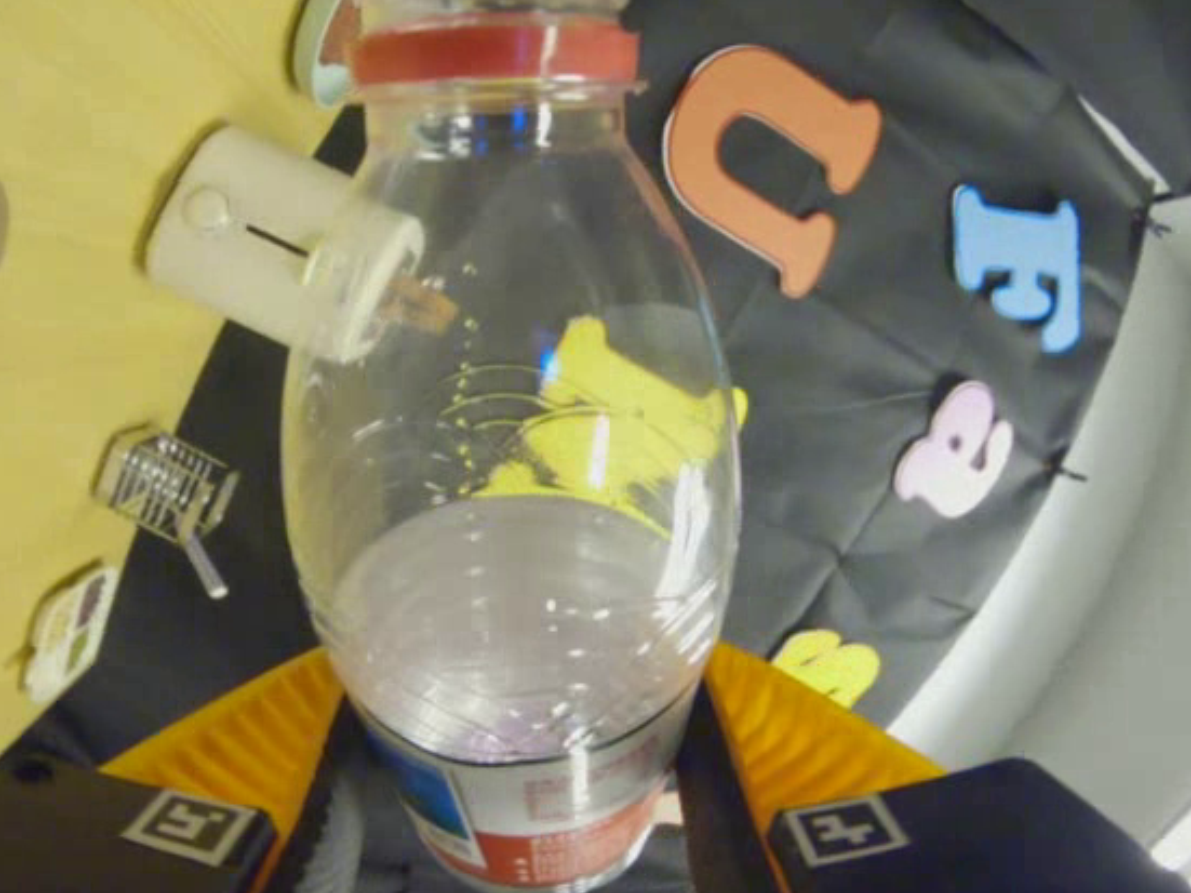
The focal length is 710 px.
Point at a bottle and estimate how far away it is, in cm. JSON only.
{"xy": [511, 398], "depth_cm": 7.4}
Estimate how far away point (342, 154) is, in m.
0.714
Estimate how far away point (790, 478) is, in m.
0.995
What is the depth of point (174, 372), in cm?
58.9
